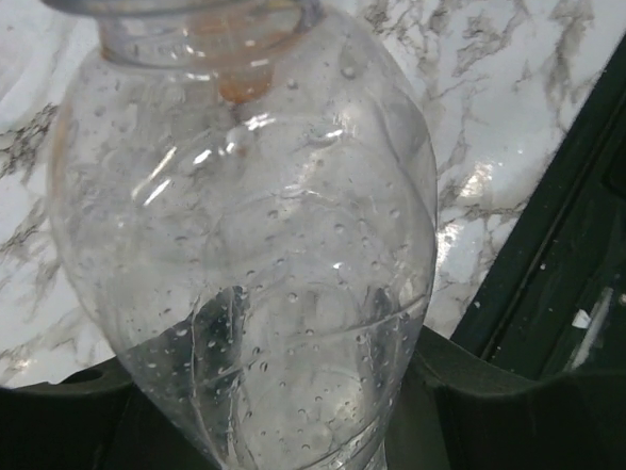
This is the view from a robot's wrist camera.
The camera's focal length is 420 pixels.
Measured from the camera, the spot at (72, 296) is 32.6 cm away.
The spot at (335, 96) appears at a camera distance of 36.7 cm.
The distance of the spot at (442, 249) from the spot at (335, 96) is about 16.2 cm.
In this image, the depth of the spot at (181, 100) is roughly 36.4 cm.
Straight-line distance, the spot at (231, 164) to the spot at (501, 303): 25.8 cm.
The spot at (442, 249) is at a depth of 35.0 cm.
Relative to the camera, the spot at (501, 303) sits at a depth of 34.8 cm.
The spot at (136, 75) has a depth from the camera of 36.4 cm.
